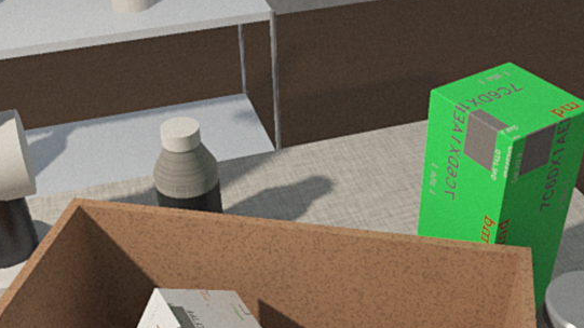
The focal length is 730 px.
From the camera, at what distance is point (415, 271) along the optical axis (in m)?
0.464

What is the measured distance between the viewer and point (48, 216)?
67.7 cm

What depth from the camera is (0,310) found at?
1.356ft

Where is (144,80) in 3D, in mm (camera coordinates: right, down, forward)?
(-561, -316, 2817)

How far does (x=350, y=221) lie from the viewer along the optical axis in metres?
0.658

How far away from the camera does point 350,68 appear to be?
2.851 metres

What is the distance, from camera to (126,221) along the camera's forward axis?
1.614 ft

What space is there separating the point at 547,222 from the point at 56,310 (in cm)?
32.5

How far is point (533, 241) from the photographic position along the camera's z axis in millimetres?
480

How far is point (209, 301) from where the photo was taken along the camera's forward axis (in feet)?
1.525

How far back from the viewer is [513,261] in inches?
17.43

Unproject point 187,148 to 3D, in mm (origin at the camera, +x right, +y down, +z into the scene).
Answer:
(-80, -12, 563)

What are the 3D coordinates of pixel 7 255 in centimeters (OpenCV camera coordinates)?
(-21.8, 7.0, 56.2)
